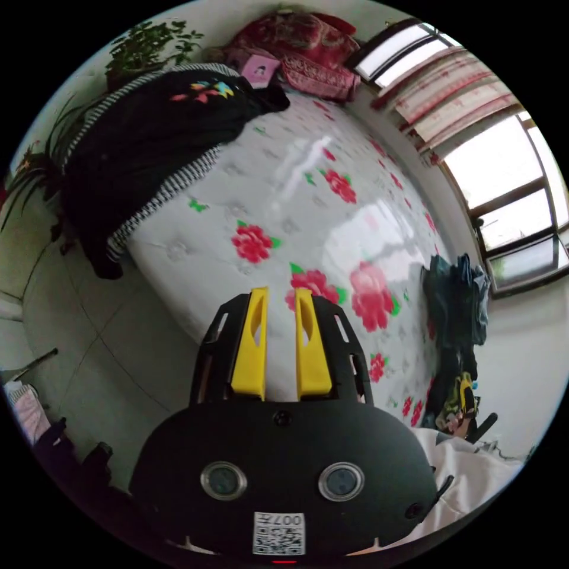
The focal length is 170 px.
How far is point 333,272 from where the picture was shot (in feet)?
1.342

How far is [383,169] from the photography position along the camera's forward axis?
0.867m

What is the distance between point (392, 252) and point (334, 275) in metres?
0.371

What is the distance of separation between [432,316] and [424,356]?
8.77 inches

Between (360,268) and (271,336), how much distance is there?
0.333 metres

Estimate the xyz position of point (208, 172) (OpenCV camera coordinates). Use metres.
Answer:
(-0.184, -0.276, 0.311)

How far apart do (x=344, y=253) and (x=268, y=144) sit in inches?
16.88

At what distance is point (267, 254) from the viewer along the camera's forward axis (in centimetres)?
33.7

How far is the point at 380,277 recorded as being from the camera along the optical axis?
50.6cm

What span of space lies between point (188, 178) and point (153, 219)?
12.2 cm

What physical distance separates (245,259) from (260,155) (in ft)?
1.126

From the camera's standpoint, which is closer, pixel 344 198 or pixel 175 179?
pixel 175 179

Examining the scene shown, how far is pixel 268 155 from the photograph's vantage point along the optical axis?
1.332ft

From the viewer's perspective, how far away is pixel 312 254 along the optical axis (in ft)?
1.285

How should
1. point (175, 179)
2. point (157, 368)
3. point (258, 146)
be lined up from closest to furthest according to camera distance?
point (175, 179) → point (258, 146) → point (157, 368)

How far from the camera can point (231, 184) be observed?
1.093ft

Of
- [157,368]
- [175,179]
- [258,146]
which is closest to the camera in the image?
[175,179]

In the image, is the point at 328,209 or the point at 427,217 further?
the point at 427,217

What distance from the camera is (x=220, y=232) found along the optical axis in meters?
0.302

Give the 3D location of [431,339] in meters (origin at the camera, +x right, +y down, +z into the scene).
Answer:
(0.757, 0.259, 0.654)

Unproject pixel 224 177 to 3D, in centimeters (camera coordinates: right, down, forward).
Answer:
(-14.9, -26.7, 32.8)

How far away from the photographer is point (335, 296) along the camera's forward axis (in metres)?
0.396
